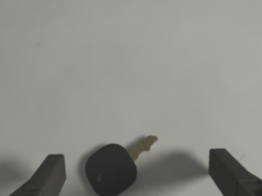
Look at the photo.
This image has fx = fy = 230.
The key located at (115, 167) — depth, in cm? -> 13.0 centimetres
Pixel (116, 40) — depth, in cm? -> 16.5 centimetres
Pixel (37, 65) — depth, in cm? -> 16.6 centimetres
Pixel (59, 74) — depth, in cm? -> 16.1 centimetres
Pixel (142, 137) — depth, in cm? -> 13.8 centimetres
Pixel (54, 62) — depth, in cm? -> 16.5 centimetres
